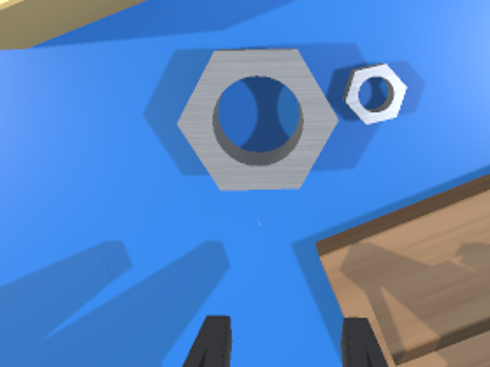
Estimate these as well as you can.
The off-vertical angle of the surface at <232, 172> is 89°.
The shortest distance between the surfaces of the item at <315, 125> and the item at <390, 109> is 5 millimetres.
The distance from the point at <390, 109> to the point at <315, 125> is 26 millimetres.
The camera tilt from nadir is 14°.
